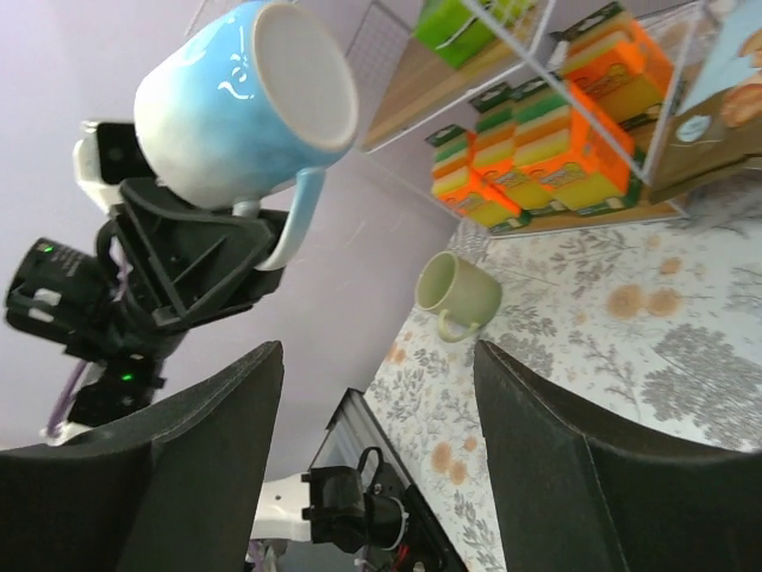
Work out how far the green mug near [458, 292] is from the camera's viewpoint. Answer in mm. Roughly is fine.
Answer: 607 mm
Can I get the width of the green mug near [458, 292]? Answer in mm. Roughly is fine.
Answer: 118 mm
